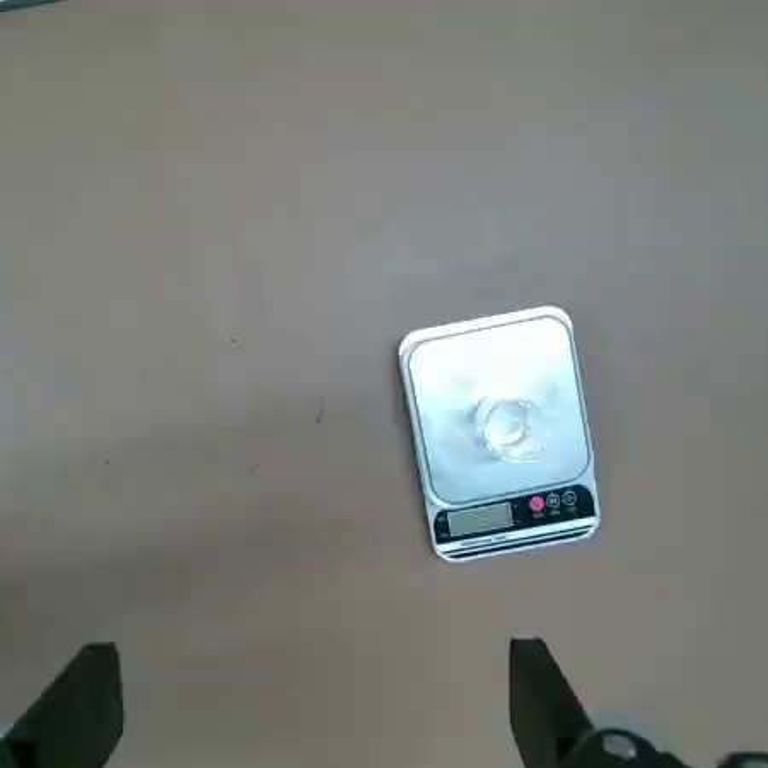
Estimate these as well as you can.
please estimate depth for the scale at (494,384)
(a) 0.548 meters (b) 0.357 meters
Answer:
a
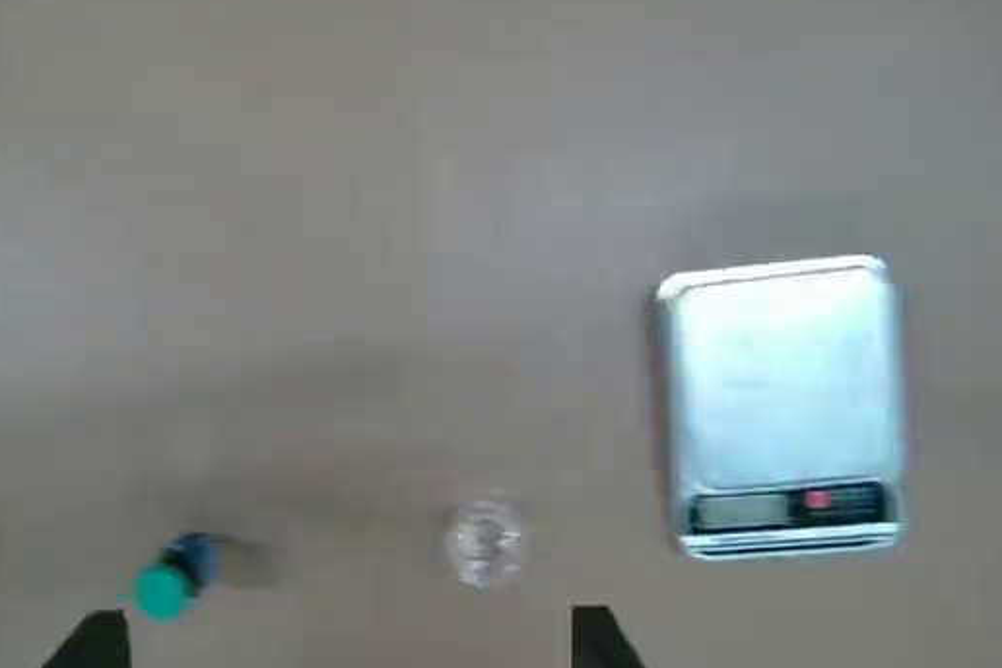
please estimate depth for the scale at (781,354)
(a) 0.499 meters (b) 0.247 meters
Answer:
a
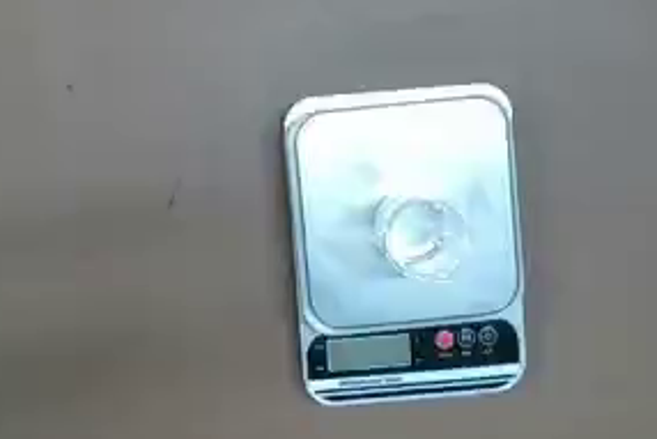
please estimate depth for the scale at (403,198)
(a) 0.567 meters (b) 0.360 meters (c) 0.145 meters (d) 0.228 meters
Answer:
a
